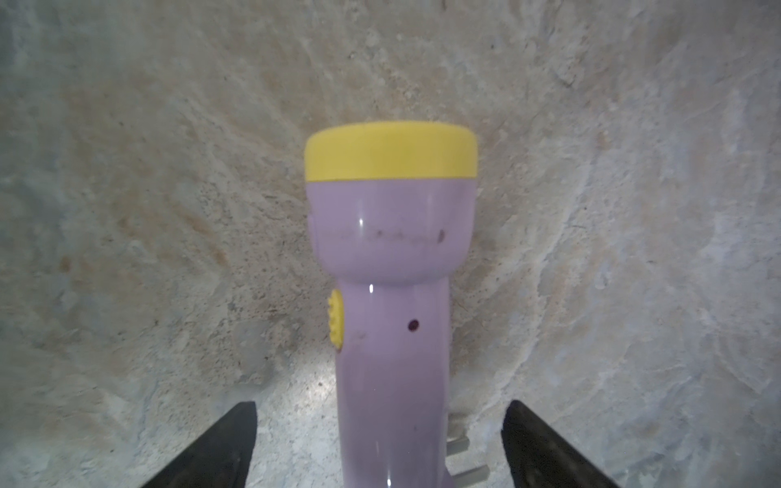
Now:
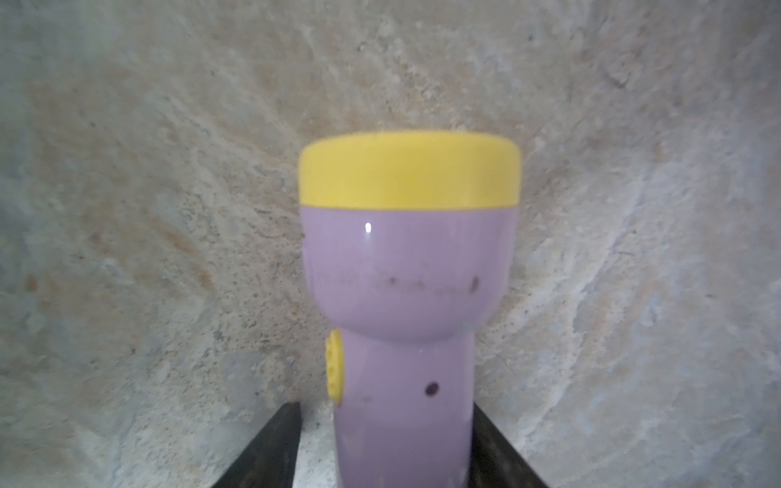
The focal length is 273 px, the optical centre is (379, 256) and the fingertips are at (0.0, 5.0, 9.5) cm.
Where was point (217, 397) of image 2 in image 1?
[231, 362]
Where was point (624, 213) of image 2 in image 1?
[576, 192]
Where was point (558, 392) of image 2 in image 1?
[527, 349]
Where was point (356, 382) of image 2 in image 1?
[354, 324]
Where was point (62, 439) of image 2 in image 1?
[92, 405]
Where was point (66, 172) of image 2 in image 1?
[98, 165]
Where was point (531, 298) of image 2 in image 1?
[501, 267]
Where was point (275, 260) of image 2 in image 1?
[281, 239]
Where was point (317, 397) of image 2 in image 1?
[319, 359]
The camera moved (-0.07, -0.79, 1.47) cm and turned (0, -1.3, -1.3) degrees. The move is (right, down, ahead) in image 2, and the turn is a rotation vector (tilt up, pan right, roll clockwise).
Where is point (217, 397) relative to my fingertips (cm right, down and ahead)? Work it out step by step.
Match in image 1: (231, 362)
Lens distortion: small
Without the rotation = (231, 362) rotated by (0, 1.3, 1.3) degrees = (237, 357)
Shift in y = 357 − 397 = -40 px
Pixels from centre = 357 − 256 = 101 px
Depth = (focal length × move down − pixels from centre × move ahead) ÷ shift = (273 × (-0.79) − 101 × 1.47) ÷ (-40) = (-215.67 − 148.47) ÷ (-40) = -364.14 ÷ (-40) = 9.1 cm
Right of the camera ≈ -5.4 cm
Down from the camera ≈ 4.4 cm
Offset = (right, down, depth) − fingertips = (-5.4, 4.4, 9.1) − (0.0, 5.0, 9.5) = (-5.4, -0.6, -0.4) cm
Is that point where the fingertips would close? no
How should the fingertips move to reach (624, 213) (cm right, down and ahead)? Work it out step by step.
Match in image 1: (576, 192)
Lens distortion: small
Without the rotation = (576, 192) rotated by (0, 1.3, 1.3) degrees = (587, 196)
Shift in x = 587 − 624 = -37 px
Pixels from centre = 587 − 379 = 208 px
Depth = (focal length × move right − pixels from centre × move ahead) ÷ shift = (273 × (-0.07) − 208 × 1.47) ÷ (-37) = (-19.11 − 305.76) ÷ (-37) = -324.87 ÷ (-37) = 8.8 cm
Right of the camera = (x − centre x) × depth ÷ focal length = (624 − 379) × 8.8 ÷ 273 = 7.9 cm
Down from the camera = (y − centre y) × depth ÷ focal length = (213 − 256) × 8.8 ÷ 273 = -1.4 cm
Offset = (right, down, depth) − fingertips = (7.9, -1.4, 8.8) − (0.0, 5.0, 9.5) = (7.9, -6.4, -0.7) cm
Is that point where the fingertips would close? no
